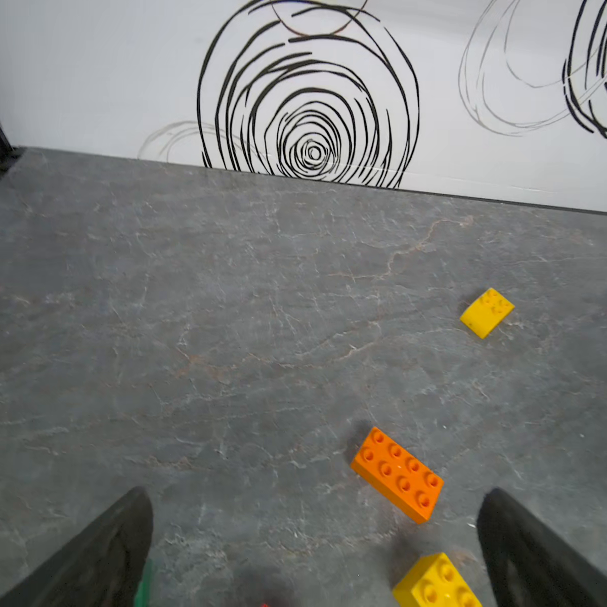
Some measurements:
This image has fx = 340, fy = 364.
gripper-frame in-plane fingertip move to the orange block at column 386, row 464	Right by 5 centimeters, then down by 13 centimeters.
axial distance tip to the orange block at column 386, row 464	12 centimeters.
